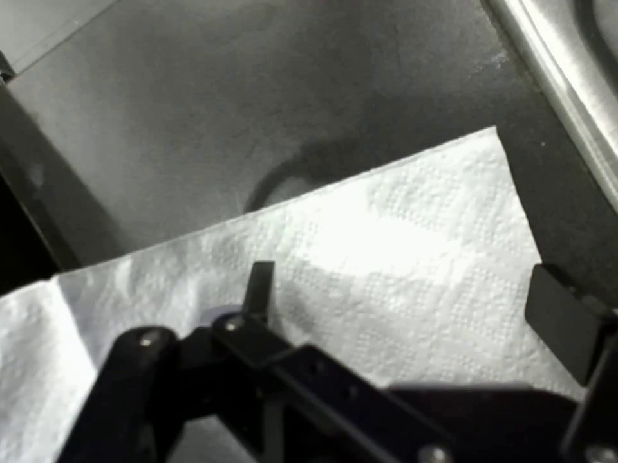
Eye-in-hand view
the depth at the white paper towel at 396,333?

The camera is 0.169 meters from the white paper towel at 396,333.

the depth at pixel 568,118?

The camera is 0.158 meters from pixel 568,118.

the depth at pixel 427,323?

The camera is 0.168 meters from pixel 427,323.

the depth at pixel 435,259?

The camera is 0.167 meters from pixel 435,259.

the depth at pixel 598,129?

The camera is 0.156 meters from pixel 598,129.

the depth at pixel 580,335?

The camera is 0.131 meters from pixel 580,335.

